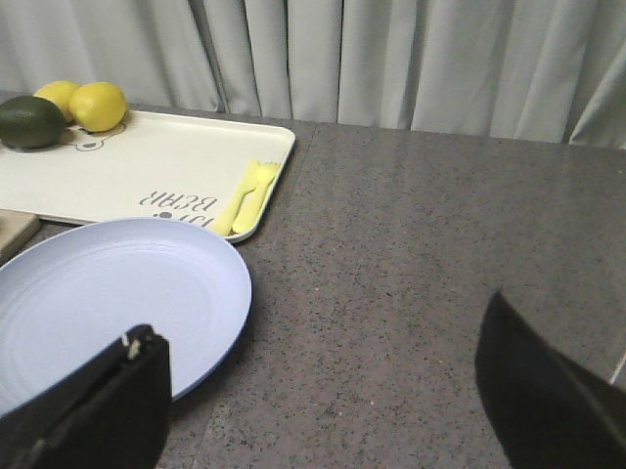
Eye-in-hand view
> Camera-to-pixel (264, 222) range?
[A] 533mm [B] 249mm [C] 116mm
[A]
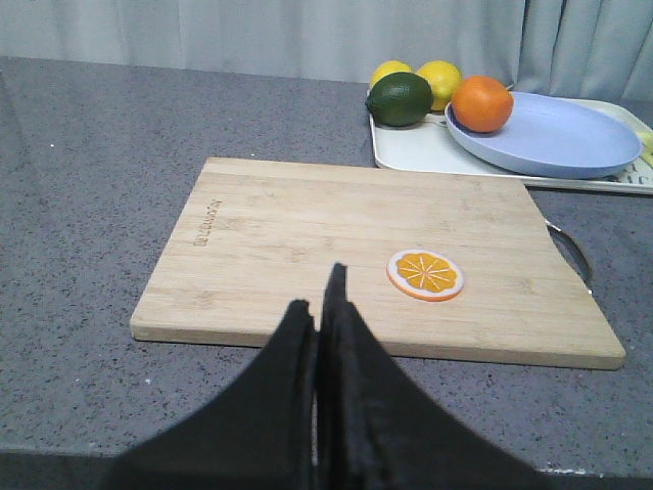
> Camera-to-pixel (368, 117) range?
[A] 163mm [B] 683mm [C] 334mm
[B]
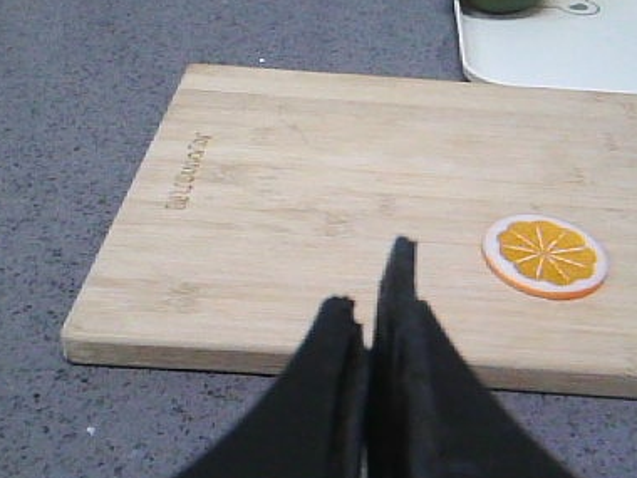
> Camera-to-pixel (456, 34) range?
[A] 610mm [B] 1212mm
[A]
